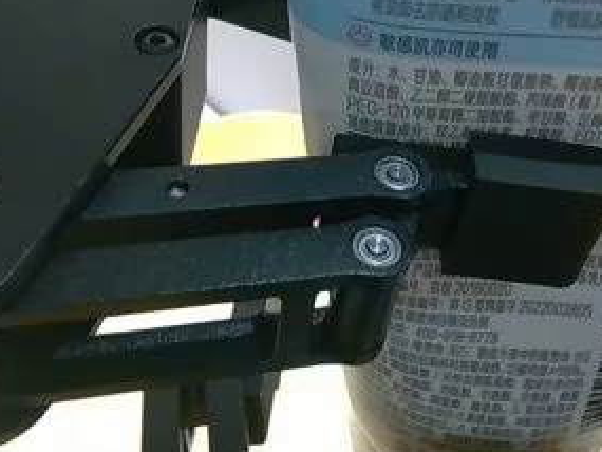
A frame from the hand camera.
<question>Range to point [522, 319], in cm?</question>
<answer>11.0 cm</answer>
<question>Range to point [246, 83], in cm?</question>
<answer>60.1 cm</answer>
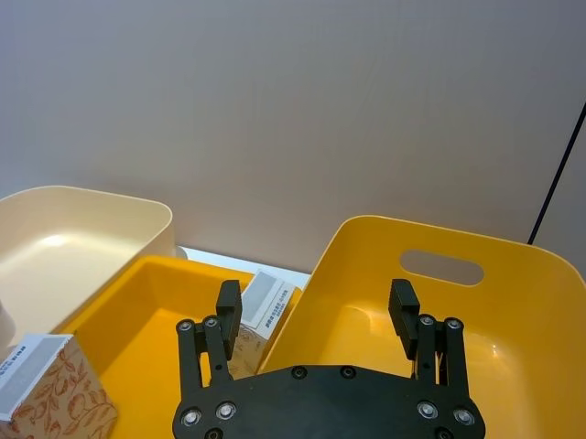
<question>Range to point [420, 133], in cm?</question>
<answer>34.1 cm</answer>
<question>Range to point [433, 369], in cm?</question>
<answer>12.7 cm</answer>
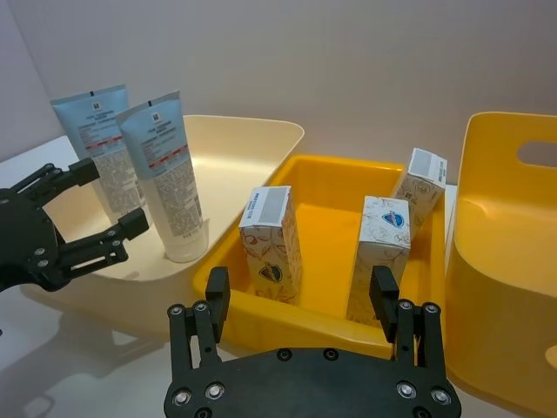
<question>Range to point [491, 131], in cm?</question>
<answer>40.3 cm</answer>
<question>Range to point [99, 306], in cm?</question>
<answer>30.5 cm</answer>
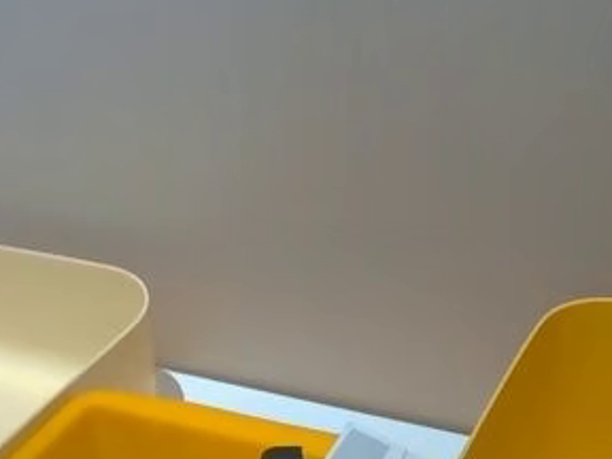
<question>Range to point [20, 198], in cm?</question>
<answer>52.8 cm</answer>
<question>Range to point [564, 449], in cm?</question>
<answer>37.5 cm</answer>
